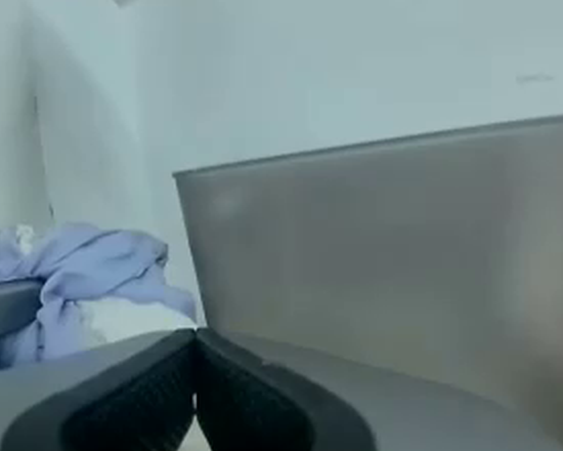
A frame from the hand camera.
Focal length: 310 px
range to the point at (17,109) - 31 cm
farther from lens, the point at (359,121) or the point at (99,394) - the point at (359,121)
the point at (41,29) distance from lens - 29 cm
